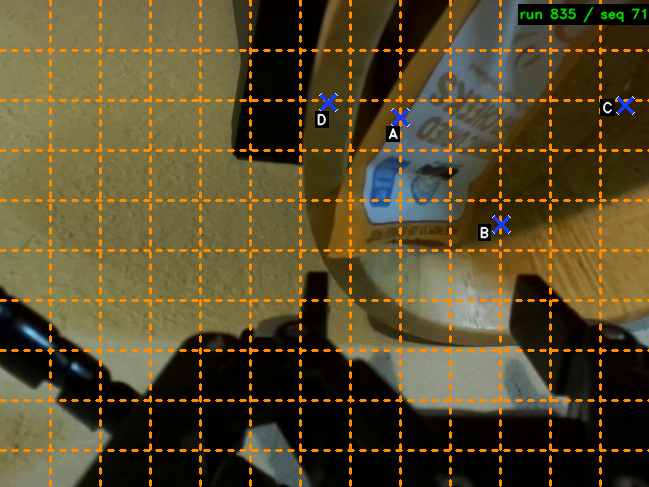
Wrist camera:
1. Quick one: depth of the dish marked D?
140mm
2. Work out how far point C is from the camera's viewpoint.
310mm
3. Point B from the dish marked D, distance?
199mm
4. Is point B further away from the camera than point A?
yes
